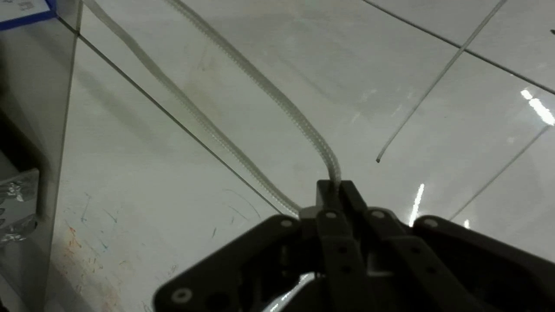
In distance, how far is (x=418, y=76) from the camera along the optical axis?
0.302 meters

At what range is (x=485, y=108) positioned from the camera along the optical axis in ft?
0.933

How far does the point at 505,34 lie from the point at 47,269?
120.5cm

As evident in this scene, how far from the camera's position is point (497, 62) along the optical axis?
270 millimetres

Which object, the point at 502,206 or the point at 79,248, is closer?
the point at 502,206

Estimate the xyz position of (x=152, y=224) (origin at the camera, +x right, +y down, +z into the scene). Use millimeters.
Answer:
(-241, 128, 607)

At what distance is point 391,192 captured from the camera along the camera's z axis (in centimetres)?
35.2

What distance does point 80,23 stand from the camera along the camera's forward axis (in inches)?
20.39

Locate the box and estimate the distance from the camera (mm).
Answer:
(25, 13), 458 mm

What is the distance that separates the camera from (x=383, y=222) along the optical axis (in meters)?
0.123

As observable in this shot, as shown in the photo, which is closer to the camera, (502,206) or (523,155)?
(523,155)

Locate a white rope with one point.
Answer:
[283, 104]

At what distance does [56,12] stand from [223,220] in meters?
0.409

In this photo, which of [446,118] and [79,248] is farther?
[79,248]

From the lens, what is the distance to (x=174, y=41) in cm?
43.5

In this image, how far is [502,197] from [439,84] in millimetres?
122

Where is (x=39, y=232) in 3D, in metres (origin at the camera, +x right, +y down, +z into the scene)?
(-0.673, 0.208, 0.892)

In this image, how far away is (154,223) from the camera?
0.603 m

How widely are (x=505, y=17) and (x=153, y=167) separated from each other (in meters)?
0.514
